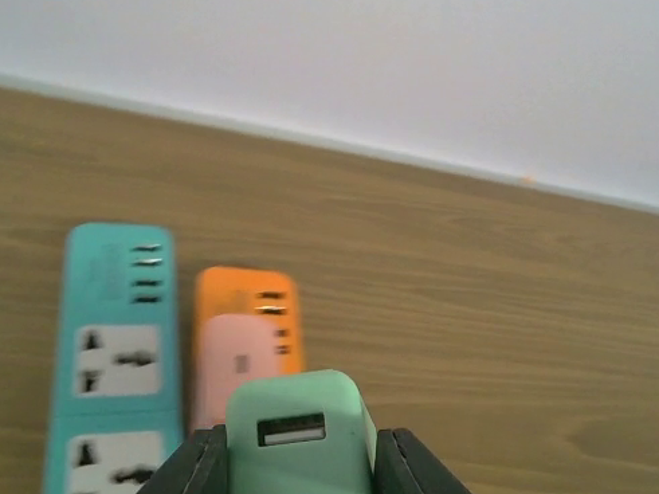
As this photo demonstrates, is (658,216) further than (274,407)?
Yes

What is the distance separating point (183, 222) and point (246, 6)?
15.2 centimetres

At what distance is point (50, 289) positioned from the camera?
10.25 inches

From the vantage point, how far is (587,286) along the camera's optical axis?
1.318ft

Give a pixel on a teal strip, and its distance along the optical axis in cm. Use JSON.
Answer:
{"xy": [120, 377], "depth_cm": 21.1}

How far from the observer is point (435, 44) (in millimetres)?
389

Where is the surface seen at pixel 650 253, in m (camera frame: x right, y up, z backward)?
(0.272, -0.006, -0.461)

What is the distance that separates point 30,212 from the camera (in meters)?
0.288

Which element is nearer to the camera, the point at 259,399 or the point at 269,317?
the point at 259,399

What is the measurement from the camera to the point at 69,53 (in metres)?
0.366

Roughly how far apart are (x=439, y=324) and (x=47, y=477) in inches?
9.04

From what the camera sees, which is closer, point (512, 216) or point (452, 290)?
point (452, 290)

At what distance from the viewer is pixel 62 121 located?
13.53 inches

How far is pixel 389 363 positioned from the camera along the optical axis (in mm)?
298

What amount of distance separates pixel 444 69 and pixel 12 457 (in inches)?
14.47

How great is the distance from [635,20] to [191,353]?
1.237 ft

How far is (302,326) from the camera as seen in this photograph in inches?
11.65

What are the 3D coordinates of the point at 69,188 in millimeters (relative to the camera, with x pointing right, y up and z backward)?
(-156, 35, -307)
